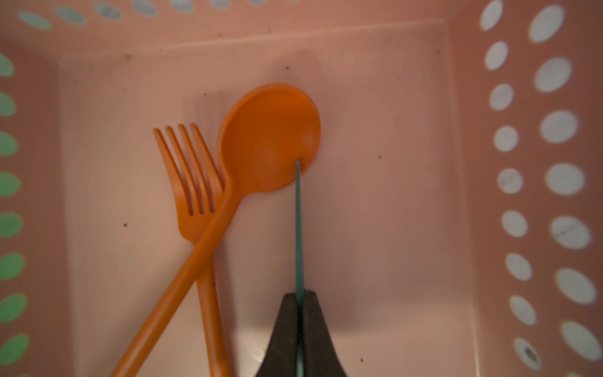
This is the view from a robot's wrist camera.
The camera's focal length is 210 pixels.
### Taking depth into account, what's the distance between the surface at 382,52 and the orange fork at 192,182? Tell me briefly.
Straight line: 10.2 centimeters.

### Determine the distance from the surface at 404,259 to the orange spoon at 271,137. Tell me briefly.
7.8 centimeters or so.

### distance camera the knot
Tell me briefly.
I can't find the knot in this picture.

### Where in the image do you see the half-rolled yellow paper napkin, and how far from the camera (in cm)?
I can't see the half-rolled yellow paper napkin here.

